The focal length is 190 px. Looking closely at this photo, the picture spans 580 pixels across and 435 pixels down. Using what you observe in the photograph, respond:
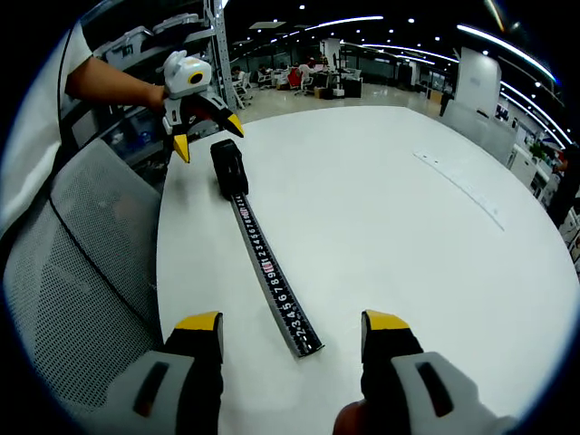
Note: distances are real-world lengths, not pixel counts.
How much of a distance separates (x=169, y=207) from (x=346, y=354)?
0.362 meters

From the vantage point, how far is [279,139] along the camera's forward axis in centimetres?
46.3

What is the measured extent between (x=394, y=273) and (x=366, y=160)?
25.7 cm

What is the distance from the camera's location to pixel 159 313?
0.174 meters

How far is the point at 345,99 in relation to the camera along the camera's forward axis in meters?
3.556

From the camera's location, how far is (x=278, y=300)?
0.580 ft

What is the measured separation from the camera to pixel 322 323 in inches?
6.65

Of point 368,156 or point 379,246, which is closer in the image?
point 379,246

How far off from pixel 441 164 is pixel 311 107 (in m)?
3.359

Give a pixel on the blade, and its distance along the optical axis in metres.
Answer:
(272, 279), 0.194 metres

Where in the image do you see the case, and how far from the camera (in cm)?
(228, 165), 27.5 cm

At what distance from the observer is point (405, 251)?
216mm

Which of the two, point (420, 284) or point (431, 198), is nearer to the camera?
point (420, 284)

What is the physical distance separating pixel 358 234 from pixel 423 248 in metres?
0.097

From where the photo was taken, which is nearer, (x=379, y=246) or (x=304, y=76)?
(x=379, y=246)

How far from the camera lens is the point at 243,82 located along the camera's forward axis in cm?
337.0

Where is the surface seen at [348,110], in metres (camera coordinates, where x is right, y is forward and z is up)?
(0.224, 0.657, 0.463)

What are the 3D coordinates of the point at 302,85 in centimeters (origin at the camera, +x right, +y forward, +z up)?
(21.6, 379.2, 338.4)

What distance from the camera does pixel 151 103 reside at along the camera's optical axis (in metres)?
0.228
